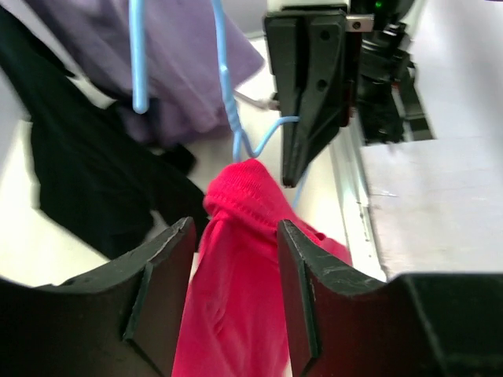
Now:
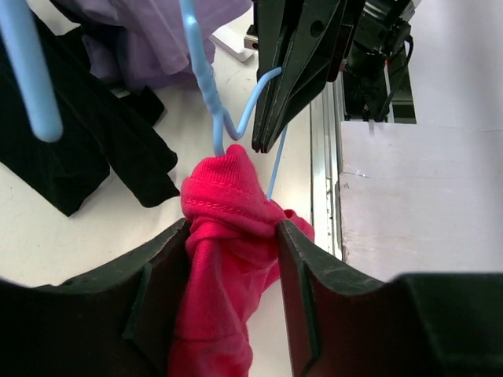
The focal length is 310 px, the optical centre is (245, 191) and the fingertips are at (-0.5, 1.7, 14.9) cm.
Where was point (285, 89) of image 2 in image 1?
[304, 133]
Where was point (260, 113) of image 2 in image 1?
[286, 155]
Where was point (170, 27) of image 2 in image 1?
[199, 94]
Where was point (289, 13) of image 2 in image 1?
[299, 78]
